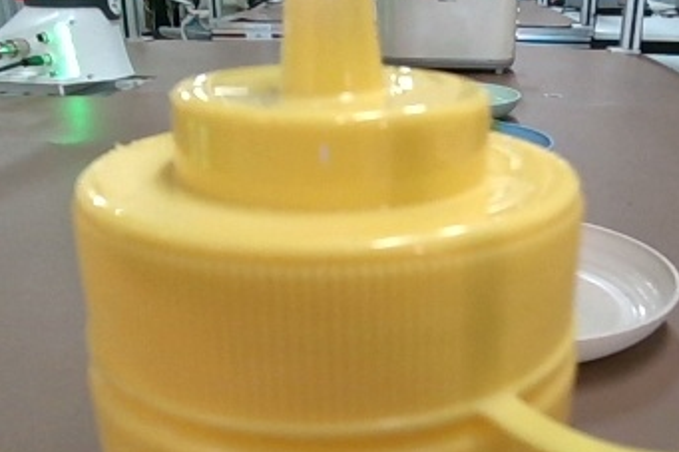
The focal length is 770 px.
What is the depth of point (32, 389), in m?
0.35
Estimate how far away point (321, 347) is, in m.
0.09
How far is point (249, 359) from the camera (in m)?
0.09
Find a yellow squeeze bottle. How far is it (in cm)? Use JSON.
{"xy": [329, 267], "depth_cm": 8.3}
